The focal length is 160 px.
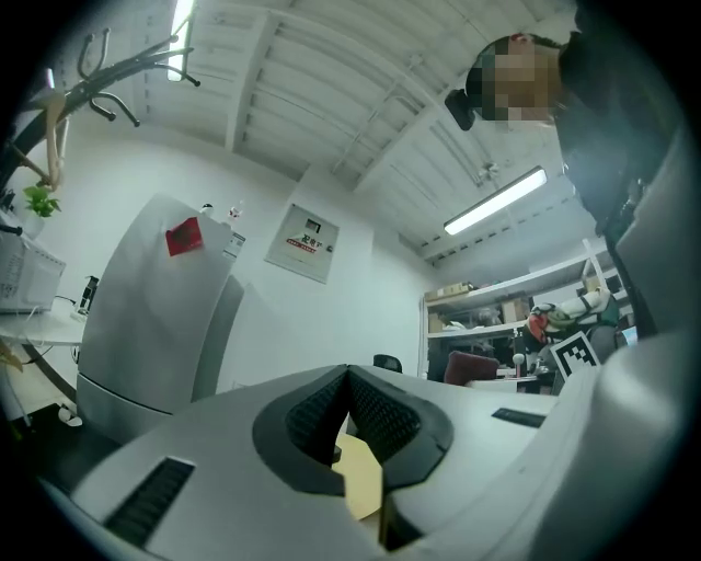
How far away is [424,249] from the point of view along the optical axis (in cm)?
254.0

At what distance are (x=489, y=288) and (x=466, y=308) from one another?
650mm

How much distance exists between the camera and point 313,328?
3.538 feet

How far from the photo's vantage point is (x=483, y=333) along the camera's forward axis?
56.58 inches

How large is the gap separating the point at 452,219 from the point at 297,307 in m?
1.72

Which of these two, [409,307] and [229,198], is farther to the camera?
[409,307]

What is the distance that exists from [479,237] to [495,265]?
51.2 cm

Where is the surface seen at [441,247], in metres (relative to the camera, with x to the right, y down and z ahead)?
(1.413, -0.530, 2.293)

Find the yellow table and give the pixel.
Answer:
(359, 482)

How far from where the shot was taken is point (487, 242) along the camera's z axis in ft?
6.83

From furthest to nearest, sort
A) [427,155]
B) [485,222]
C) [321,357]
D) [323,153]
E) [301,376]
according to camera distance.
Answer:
[485,222] → [323,153] → [427,155] → [321,357] → [301,376]

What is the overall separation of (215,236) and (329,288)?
808 millimetres

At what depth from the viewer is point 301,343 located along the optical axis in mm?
1004

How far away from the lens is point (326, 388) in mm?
81

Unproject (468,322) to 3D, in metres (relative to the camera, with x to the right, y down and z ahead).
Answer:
(1.678, 0.577, 1.998)

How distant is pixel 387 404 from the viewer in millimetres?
67

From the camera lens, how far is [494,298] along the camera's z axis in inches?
62.65

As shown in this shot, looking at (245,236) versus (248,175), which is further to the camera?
(248,175)
